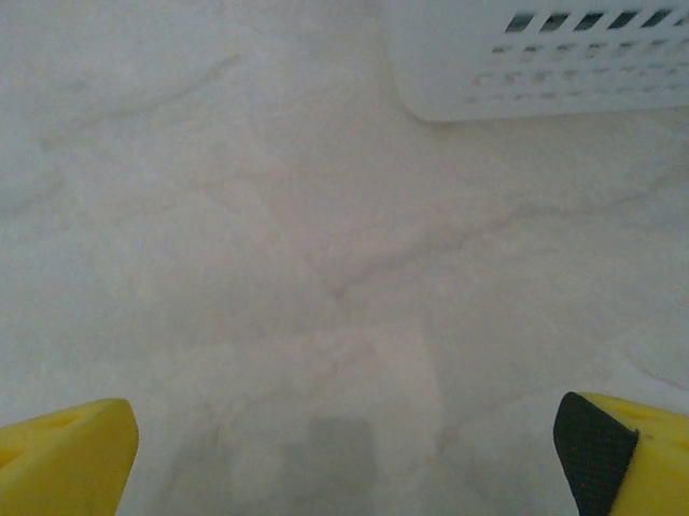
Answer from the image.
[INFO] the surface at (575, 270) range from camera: 6.2 inches
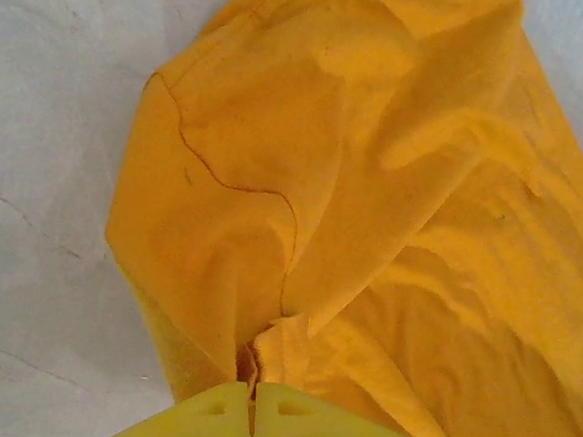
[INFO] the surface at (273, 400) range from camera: 3.2 inches
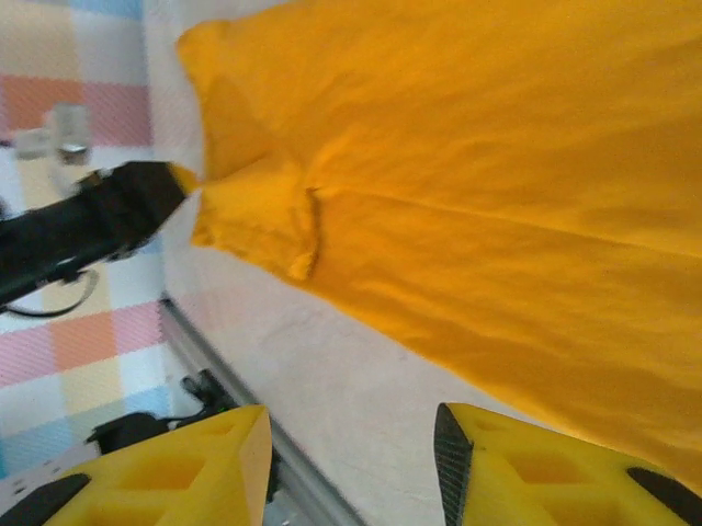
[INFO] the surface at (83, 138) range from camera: 14.1 inches
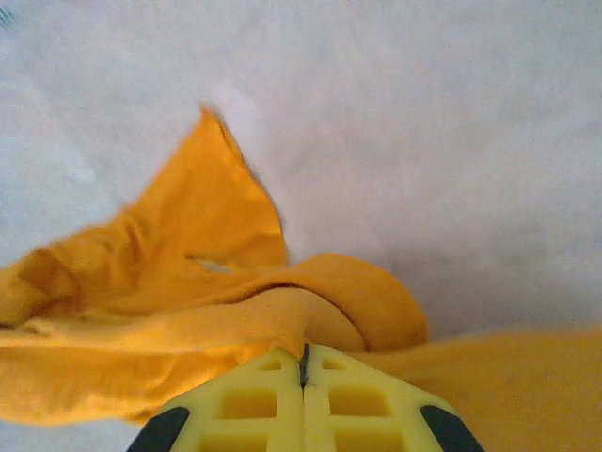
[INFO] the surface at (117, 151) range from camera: 16.1 inches
